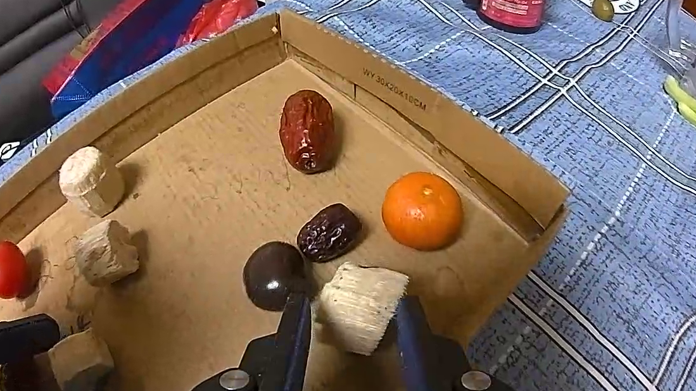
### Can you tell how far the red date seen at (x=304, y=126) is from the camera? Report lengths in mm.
179 millimetres

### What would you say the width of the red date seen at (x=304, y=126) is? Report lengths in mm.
27 millimetres

